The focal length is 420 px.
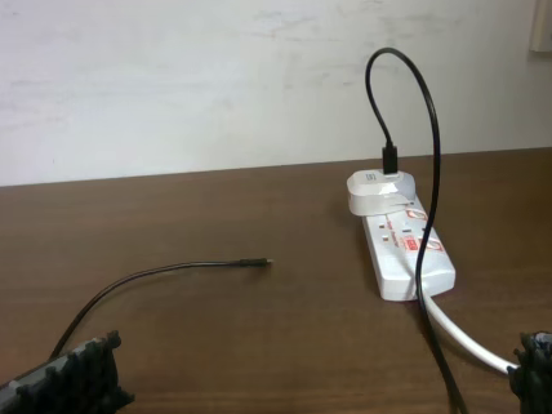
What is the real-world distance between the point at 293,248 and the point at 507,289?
8.15 inches

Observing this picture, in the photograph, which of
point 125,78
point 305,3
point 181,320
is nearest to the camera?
point 181,320

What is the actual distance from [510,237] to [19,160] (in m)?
0.671

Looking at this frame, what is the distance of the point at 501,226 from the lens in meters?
0.429

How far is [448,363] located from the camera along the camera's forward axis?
0.287 metres

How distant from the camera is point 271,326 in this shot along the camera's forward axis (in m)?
0.342

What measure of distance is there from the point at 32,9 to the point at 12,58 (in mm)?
74

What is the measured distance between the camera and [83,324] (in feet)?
1.229

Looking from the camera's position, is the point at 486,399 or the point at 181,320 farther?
the point at 181,320

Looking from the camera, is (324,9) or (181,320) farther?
(324,9)

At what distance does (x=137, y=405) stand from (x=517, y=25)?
601 mm

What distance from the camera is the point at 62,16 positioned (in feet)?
1.821

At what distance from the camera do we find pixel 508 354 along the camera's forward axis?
28.6cm

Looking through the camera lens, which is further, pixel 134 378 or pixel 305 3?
pixel 305 3

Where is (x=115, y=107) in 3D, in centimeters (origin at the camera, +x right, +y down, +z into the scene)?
(-22.2, -13.8, 60.8)

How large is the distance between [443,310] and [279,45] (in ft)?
1.295

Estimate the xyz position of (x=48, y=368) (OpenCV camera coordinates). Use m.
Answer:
(-0.041, 0.029, 0.080)

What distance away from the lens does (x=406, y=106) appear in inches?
22.94

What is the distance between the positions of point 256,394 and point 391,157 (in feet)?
0.854

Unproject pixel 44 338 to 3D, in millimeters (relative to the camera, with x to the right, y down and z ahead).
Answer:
(-190, 109, 365)

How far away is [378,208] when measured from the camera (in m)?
0.419

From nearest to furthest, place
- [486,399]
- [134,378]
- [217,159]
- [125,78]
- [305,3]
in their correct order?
[486,399], [134,378], [305,3], [125,78], [217,159]

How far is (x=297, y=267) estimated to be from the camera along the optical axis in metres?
0.408
